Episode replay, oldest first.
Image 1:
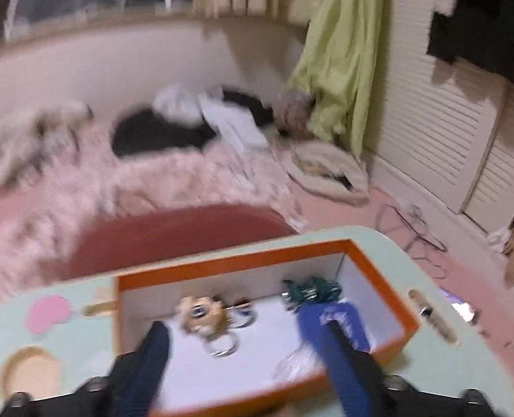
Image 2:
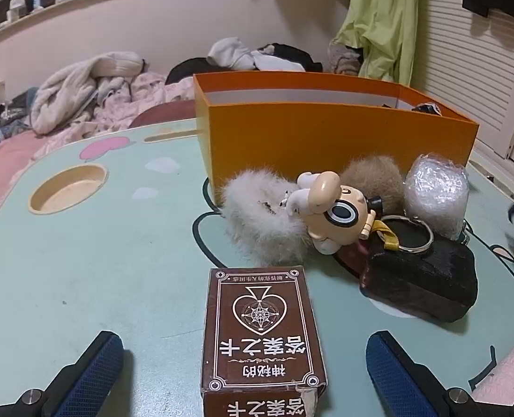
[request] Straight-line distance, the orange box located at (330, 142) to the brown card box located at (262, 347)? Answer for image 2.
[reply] About 13 cm apart.
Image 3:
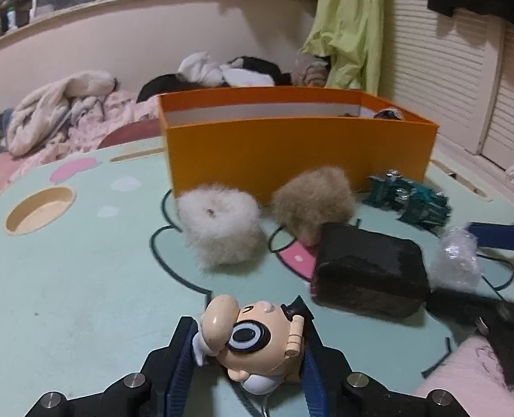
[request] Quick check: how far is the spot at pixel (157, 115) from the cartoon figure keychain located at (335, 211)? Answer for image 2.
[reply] Looks like 31 cm.
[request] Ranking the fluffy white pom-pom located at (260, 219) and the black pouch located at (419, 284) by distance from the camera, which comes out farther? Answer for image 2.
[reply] The fluffy white pom-pom sits farther back.
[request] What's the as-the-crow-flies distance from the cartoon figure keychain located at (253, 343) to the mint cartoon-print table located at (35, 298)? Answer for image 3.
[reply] roughly 14 cm
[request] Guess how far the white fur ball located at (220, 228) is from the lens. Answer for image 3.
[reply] Approximately 15 cm.
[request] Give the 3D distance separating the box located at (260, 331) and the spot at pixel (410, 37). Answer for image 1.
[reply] Roughly 105 cm.
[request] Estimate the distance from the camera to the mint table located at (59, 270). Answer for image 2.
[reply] It's about 13 cm away.
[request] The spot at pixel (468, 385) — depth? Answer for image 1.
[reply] Around 20 cm.
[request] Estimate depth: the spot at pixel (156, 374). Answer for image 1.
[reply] Approximately 8 cm.
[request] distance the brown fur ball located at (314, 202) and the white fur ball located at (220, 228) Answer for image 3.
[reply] They're about 5 cm apart.
